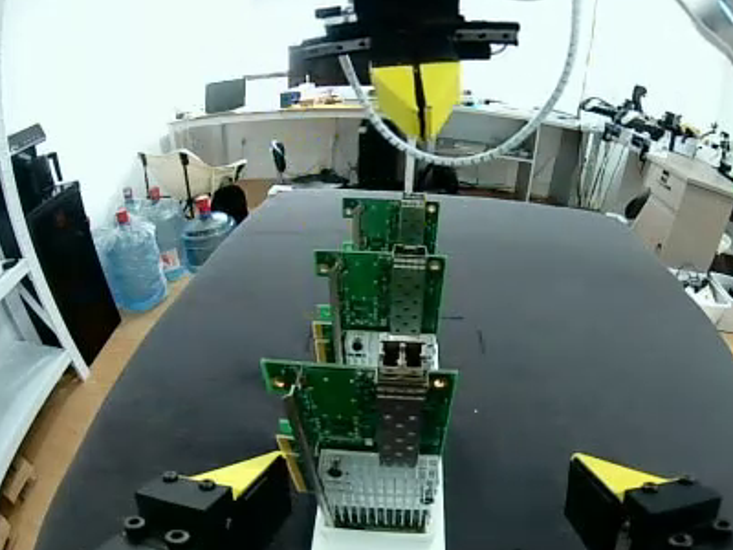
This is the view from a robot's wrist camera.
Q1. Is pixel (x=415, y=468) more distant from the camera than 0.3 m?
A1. No

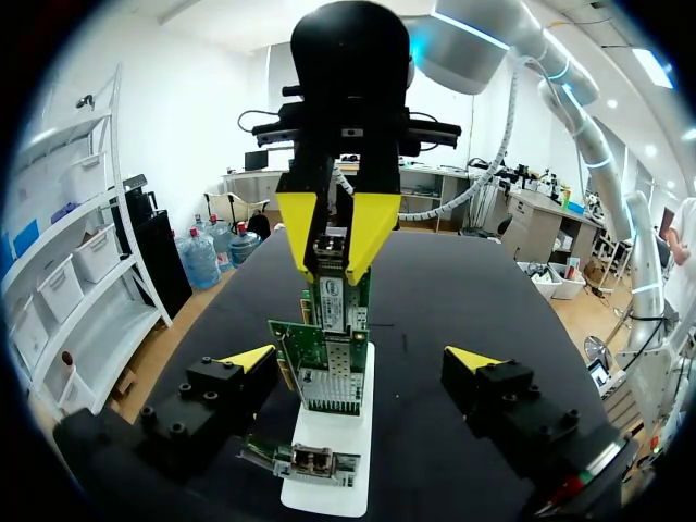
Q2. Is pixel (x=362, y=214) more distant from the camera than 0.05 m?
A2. Yes

